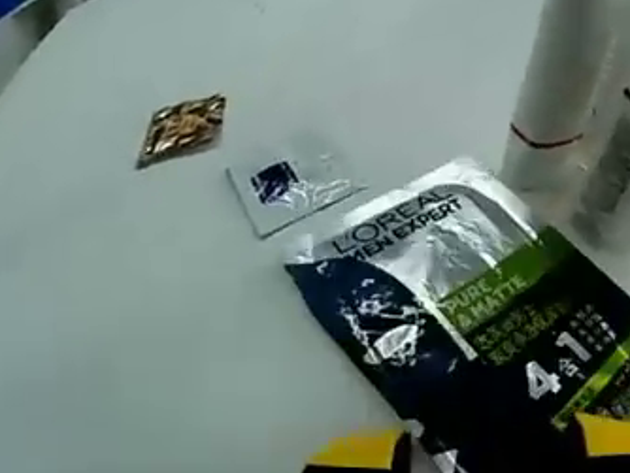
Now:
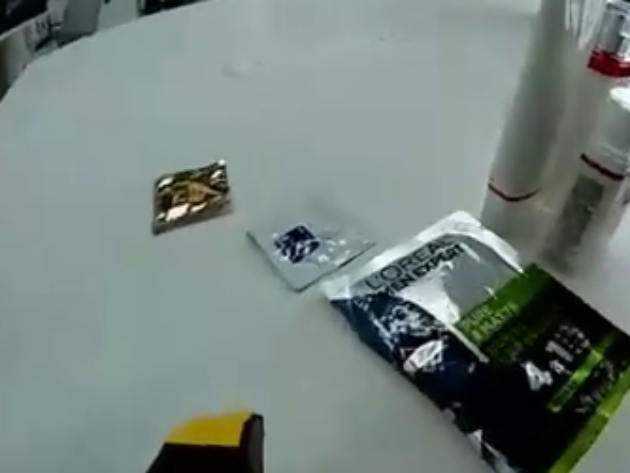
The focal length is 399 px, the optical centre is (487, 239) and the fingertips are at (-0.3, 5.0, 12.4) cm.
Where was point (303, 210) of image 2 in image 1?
[291, 146]
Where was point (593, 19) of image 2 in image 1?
out of view
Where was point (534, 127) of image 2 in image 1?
[567, 53]
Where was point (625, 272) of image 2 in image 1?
out of view
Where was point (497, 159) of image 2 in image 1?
[521, 92]
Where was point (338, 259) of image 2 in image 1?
[319, 200]
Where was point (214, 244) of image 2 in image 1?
[191, 180]
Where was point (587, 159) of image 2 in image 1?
out of view
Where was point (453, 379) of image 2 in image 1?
[426, 379]
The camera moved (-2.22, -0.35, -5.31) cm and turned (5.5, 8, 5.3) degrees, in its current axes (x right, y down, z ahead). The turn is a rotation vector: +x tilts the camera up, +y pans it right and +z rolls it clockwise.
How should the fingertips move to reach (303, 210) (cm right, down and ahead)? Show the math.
Match in image 1: (291, 146)
Lens distortion: significant, but it mostly cancels in the depth
With the camera's turn undone = (291, 146) rotated by (-5.5, -8, -5.3) degrees = (213, 202)
Parallax in x = 213 - 303 = -90 px
Pixels from centre = 213 - 487 = -274 px
Depth = (focal length * move right - pixels from centre * move ahead) / parallax = (399 * (-2.22) - (-274) * (-5.31)) / (-90) = (-885.78 - 1454.94) / (-90) = -2340.72 / (-90) = 26.0 cm
Right of the camera: about -13.0 cm
Down from the camera: about -2.1 cm
Offset = (right, down, depth) - fingertips = (-13.0, -2.1, 26.0) - (-0.3, 5.0, 12.4) = (-12.7, -7.1, 13.6) cm
Between the fingers? no
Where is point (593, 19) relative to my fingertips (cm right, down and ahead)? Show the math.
Match in image 1: out of view, so can't triangulate
Depth by eye: about 19.5 cm
Right of the camera: about 5.9 cm
Down from the camera: about -12.4 cm
Offset = (right, down, depth) - fingertips = (5.9, -12.4, 19.5) - (-0.3, 5.0, 12.4) = (6.2, -17.4, 7.1) cm
Between the fingers? no
